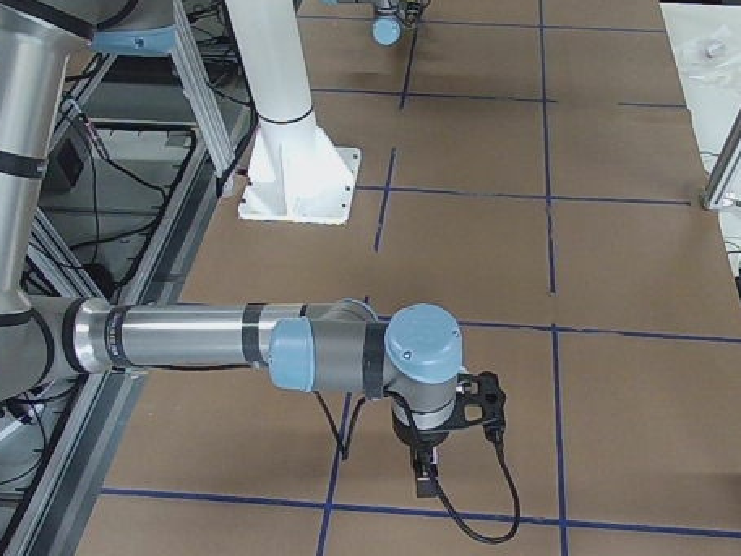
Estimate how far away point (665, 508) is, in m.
1.025
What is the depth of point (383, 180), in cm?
150.5
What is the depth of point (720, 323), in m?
1.248
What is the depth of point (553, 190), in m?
1.482
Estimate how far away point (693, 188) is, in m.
1.477
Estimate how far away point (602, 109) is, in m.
1.681
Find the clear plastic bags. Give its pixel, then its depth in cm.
(712, 62), 195.3 cm
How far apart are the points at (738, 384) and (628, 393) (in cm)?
21.6
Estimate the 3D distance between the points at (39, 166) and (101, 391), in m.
1.658
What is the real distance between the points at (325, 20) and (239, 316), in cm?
159.8
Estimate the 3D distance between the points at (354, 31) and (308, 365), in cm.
165.3
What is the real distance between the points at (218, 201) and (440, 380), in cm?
107.9
